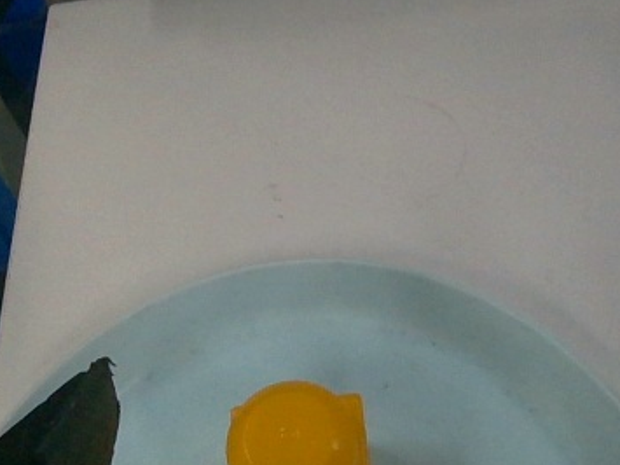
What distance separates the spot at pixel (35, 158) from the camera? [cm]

29 cm

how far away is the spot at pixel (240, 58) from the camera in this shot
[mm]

312 mm

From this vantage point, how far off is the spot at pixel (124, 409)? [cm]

21 cm

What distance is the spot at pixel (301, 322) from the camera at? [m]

0.22 m

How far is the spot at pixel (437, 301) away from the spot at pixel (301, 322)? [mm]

42 mm

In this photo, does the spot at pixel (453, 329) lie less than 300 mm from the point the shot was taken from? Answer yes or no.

Yes

